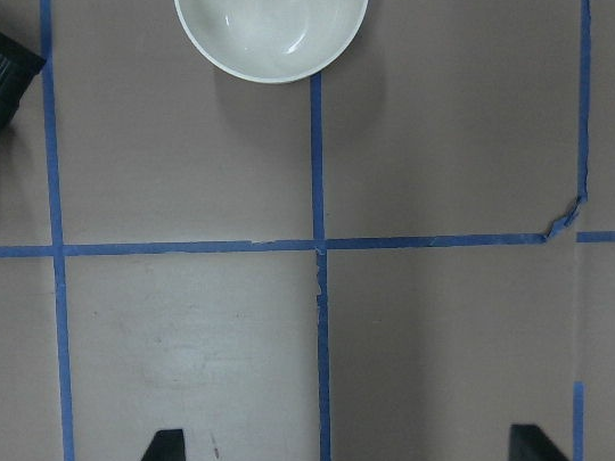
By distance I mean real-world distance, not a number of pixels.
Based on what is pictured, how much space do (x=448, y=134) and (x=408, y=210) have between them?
0.077 meters

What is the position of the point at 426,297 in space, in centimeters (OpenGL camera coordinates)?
(11.1, -6.3, -48.9)

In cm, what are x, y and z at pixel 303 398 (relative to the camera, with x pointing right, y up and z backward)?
(-0.4, -15.9, -49.3)

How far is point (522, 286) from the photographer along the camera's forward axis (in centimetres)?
48.8

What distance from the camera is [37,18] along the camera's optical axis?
47.3cm

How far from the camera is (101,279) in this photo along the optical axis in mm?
484

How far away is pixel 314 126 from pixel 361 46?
83 mm

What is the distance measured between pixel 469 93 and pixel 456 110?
2.0cm

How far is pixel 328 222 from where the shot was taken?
485 millimetres

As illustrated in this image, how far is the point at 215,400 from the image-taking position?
0.491m

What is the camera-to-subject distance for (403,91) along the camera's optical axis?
48.1 centimetres

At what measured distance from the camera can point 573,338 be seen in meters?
0.491

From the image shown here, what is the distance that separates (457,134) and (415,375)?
22.6 cm

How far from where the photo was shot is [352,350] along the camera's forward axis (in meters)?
0.491

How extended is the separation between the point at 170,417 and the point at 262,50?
1.144 feet

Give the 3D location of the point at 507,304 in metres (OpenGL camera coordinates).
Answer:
(0.186, -0.069, -0.489)

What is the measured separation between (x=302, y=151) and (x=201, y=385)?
0.778 ft

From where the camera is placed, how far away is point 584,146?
485mm
